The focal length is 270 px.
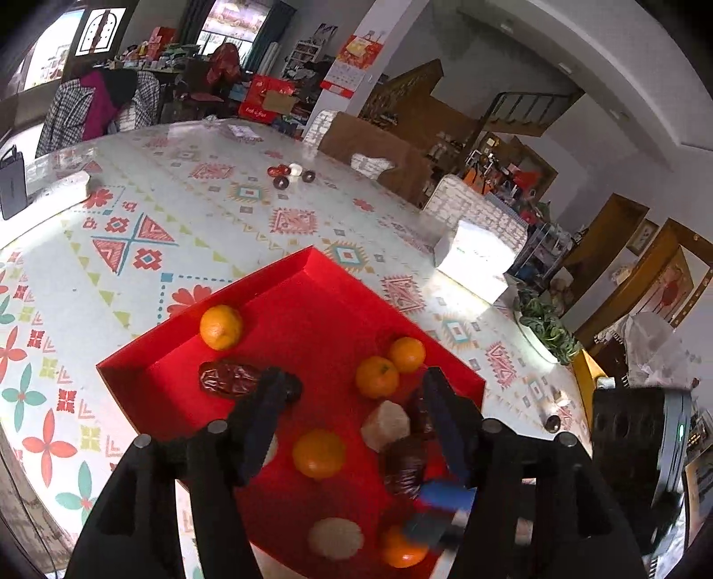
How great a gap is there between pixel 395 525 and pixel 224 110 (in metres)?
3.604

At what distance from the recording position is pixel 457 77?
3.282 metres

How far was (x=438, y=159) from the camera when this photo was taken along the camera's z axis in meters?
2.996

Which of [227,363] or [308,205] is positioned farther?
[308,205]

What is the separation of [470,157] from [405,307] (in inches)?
111.18

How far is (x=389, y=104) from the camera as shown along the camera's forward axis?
10.388 feet

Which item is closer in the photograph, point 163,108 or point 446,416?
point 446,416

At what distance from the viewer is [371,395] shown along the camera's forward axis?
0.205m

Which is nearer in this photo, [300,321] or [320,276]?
[300,321]

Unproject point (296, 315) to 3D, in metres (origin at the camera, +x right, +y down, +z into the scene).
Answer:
(-0.054, 0.014, 0.248)

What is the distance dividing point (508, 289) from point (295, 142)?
715 mm

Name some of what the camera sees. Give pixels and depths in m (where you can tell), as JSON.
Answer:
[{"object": "dark round fruit", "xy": [292, 387]}, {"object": "patterned tabletop", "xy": [133, 232], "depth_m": 0.217}, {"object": "wrinkled date", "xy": [227, 379], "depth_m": 0.153}, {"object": "white box", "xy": [474, 263], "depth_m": 0.444}, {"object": "red tray", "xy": [285, 285], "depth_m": 0.268}]

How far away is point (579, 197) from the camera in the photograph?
3.227 metres

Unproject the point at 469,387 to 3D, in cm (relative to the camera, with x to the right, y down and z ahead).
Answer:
(12.0, 9.2, 26.1)

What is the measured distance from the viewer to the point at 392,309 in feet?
0.873

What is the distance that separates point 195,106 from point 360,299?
331.1 cm

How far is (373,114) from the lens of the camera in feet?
10.167

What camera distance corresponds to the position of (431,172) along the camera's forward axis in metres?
0.865
